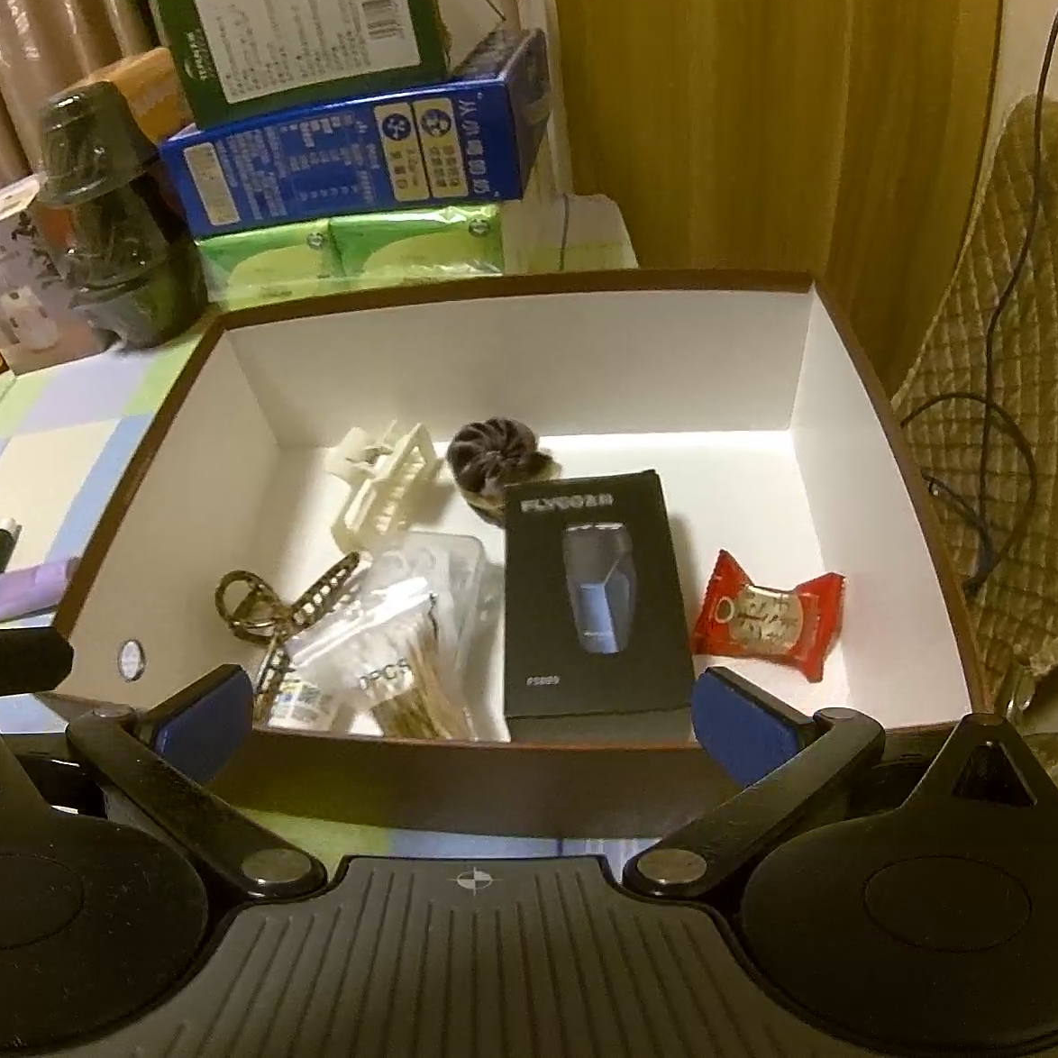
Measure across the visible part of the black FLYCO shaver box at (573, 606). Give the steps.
Actual span: about 7.4 cm
Edge pixels: (506, 606), (682, 606)
Apparent span = 682 - 506 = 176 px
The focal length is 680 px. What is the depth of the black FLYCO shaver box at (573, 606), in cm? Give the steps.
Depth = focal length * actual span / apparent span = 680 * 7.4 / 176 = 28.6 cm
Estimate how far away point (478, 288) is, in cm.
32.8
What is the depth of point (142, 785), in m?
0.07
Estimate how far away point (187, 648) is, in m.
0.31
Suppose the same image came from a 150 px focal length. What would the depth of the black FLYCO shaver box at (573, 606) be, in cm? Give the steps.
Depth = focal length * actual span / apparent span = 150 * 7.4 / 176 = 6.3 cm
